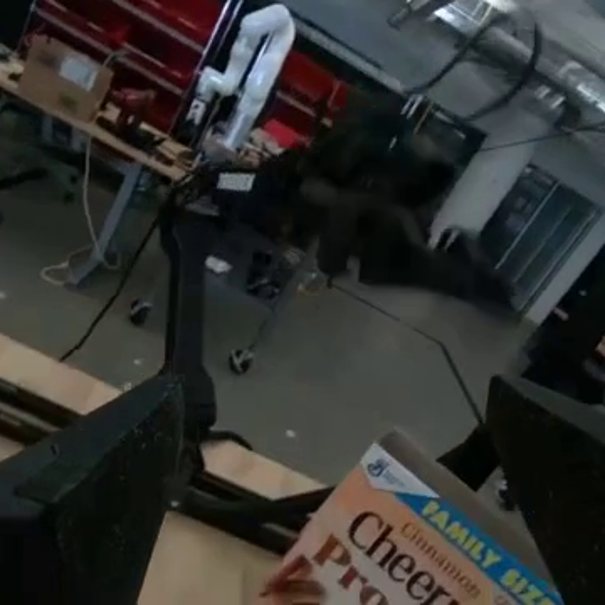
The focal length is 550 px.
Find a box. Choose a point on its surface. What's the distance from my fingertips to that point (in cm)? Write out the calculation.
Where the fingertips would meet: pixel (346, 403), depth ≈ 11.0 cm
Box: pixel (66, 81), depth ≈ 248.3 cm
Forward = object depth − fingertip depth = 248.3 − 11.0 = 237.3 cm
Right of the fingertips ≈ -106.5 cm
Down from the fingertips ≈ -105.8 cm
Total distance = √(forward² + right² + down²) = √(237.3² + (-106.5)² + (-105.8)²) = 280.8 cm
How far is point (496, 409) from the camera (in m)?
0.105
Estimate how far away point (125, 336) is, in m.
2.760
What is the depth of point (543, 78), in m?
4.584
